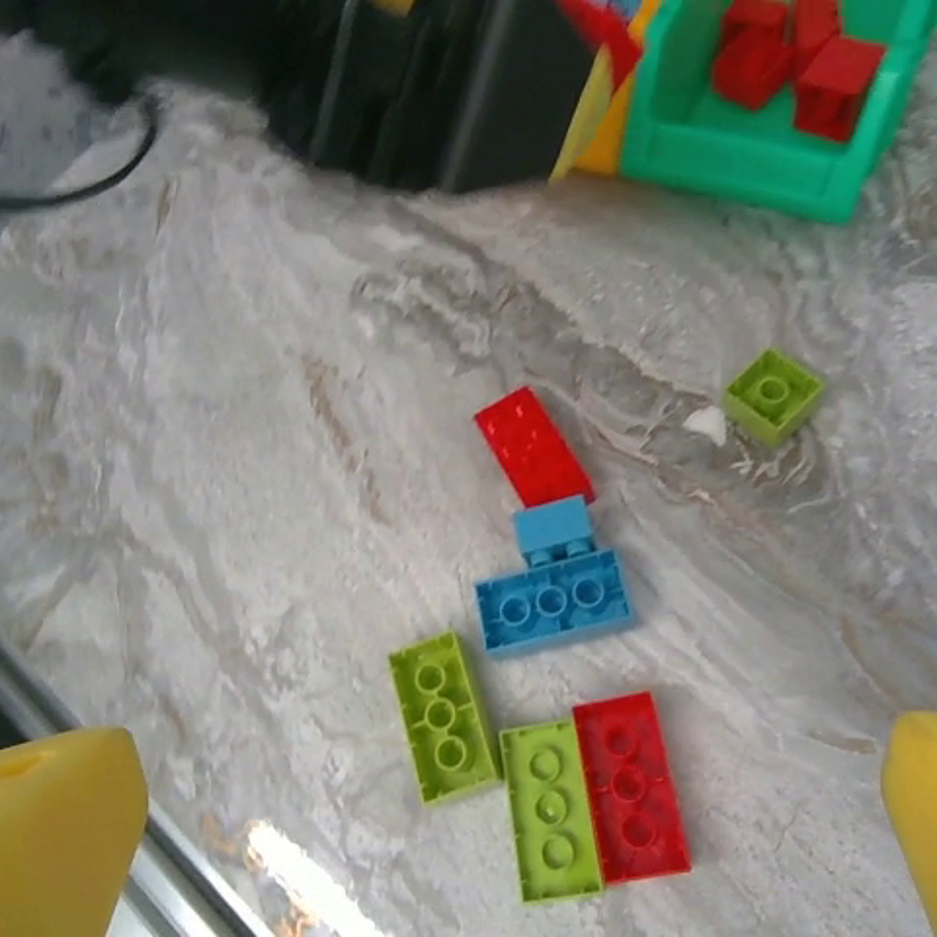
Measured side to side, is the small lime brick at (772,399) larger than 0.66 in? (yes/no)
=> yes
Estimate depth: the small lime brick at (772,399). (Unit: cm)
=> 34.8 cm
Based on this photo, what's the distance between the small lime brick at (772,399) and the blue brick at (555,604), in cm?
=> 13.6 cm
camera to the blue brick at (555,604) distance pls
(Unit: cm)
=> 32.9 cm
